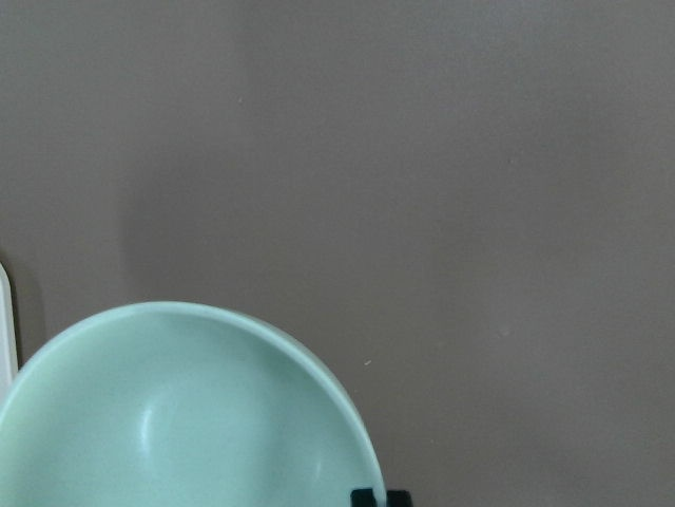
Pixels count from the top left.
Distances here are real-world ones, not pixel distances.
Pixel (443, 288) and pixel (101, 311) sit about 21.8 centimetres from each other.
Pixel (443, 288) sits 27.5 centimetres from the camera.
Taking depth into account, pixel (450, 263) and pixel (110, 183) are 21.8 centimetres apart.
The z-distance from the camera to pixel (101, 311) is 31.7 centimetres.
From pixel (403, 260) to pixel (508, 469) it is 13.1 centimetres.
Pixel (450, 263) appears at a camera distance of 27.3 centimetres.
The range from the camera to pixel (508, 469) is 27.3 centimetres.
